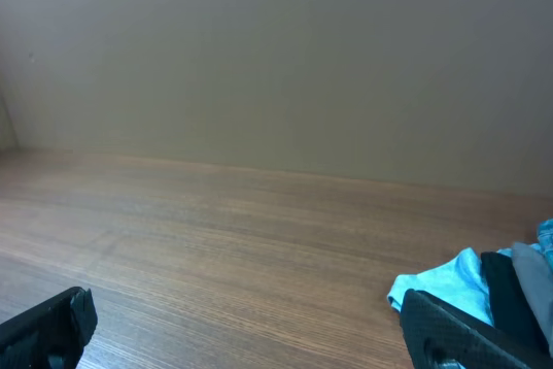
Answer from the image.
Determine whether the pale grey garment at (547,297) is positioned to the right of the gripper in the frame. -> Yes
Measured only along the gripper's pointing direction, how far away from the fingertips is the pale grey garment? I need it in cm. Round it. Leave out the unit. -> 15
